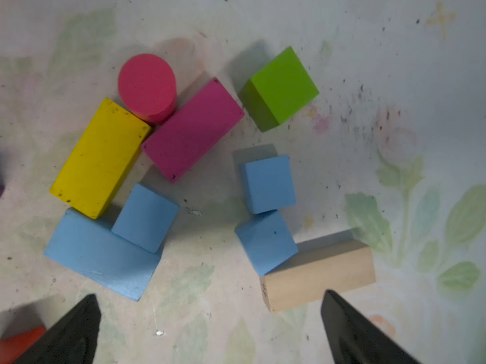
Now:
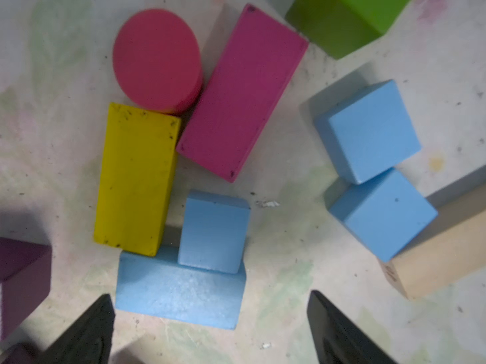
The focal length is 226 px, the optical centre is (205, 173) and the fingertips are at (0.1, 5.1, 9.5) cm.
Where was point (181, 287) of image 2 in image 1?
[106, 251]
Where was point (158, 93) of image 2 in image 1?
[140, 104]
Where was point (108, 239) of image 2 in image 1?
[62, 193]
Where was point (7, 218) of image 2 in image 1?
out of view
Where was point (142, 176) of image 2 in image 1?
[109, 155]
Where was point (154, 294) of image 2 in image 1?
[82, 252]
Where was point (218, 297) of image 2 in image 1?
[133, 269]
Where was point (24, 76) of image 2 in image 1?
[45, 54]
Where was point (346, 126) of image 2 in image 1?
[254, 171]
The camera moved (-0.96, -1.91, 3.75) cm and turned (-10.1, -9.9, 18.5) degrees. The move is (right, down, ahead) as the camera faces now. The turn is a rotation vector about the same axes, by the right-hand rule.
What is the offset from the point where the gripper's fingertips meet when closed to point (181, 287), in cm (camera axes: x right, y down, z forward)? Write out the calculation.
In image 1: (106, 251)
Lens distortion: small
Corrected for the turn = (106, 251) rotated by (10.1, 9.9, -18.5) degrees = (173, 225)
Parallax in y = 225 − 287 = -62 px
Pixels from centre = 225 − 173 = 52 px
Depth = (focal length × move down − pixels from centre × move ahead) ÷ parallax = (226 × (-1.91) − 52 × 3.75) ÷ (-62) = (-431.66 − 195) ÷ (-62) = -626.66 ÷ (-62) = 10.1 cm
Right of the camera ≈ -1.1 cm
Down from the camera ≈ 4.8 cm
Offset = (right, down, depth) − fingertips = (-1.1, 4.8, 10.1) − (0.1, 5.1, 9.5) = (-1.2, -0.3, 0.6) cm
Would the fingertips close on that exact spot? maybe
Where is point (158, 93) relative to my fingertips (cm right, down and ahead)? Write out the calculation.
In image 1: (140, 104)
Lens distortion: small, but non-square pixels can throw off triangulation
Depth by eye ≈ 7.7 cm
Right of the camera = (x − centre x) × depth ÷ focal length = (158 − 205) × 7.7 ÷ 226 = -1.6 cm
Down from the camera = (y − centre y) × depth ÷ focal length = (93 − 173) × 7.7 ÷ 226 = -2.7 cm
Offset = (right, down, depth) − fingertips = (-1.6, -2.7, 7.7) − (0.1, 5.1, 9.5) = (-1.7, -7.8, -1.8) cm
Would the fingertips close on that exact spot? no
